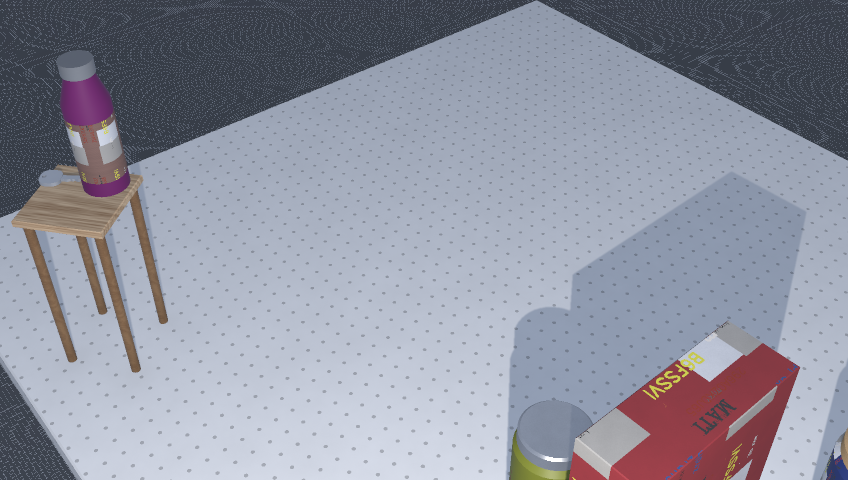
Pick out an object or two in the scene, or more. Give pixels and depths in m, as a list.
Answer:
- jar [546,441]: 0.751 m

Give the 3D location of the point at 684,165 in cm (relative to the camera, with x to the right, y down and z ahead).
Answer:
(33.3, -9.5, 126.9)

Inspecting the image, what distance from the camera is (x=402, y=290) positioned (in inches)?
42.96

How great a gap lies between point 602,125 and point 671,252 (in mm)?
264

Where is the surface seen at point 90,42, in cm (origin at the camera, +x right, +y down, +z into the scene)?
(-112.0, -66.3, 332.9)

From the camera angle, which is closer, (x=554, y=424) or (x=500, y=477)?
(x=554, y=424)

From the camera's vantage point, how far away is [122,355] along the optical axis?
3.337 feet

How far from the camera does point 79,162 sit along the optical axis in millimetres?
891

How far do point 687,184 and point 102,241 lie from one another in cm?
71.3

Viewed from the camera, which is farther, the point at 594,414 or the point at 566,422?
the point at 594,414

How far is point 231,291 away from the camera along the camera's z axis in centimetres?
109.0

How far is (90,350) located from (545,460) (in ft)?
1.71

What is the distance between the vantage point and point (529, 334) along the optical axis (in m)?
1.04

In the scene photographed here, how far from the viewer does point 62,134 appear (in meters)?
2.91

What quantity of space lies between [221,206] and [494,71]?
18.54 inches

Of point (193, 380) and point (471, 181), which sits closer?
point (193, 380)

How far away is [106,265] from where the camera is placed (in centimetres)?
90.5

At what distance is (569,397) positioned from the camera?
975mm
